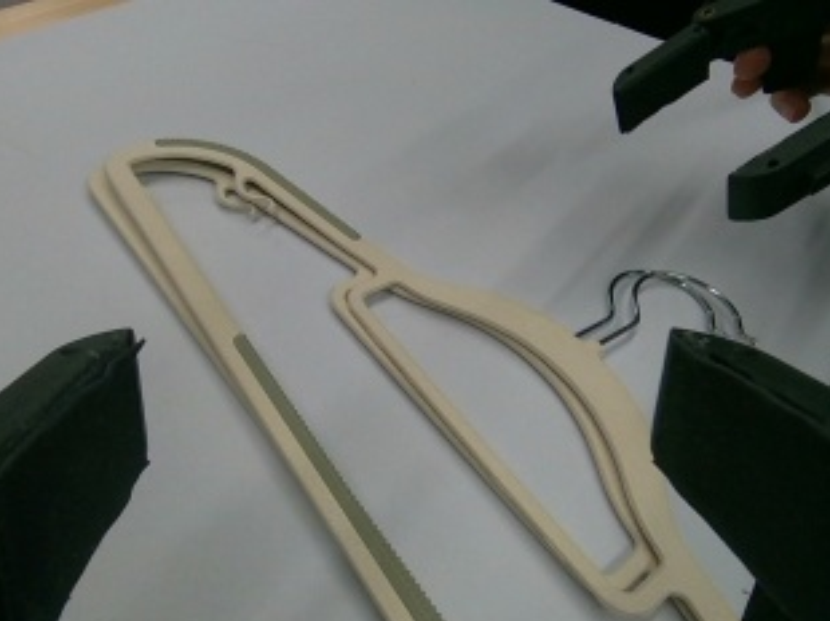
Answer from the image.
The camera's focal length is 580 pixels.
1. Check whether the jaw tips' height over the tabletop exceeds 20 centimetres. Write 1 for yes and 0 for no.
0.
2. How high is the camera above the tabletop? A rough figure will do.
The camera is at 19 centimetres.
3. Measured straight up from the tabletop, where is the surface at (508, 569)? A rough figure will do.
Its height is 0 centimetres.
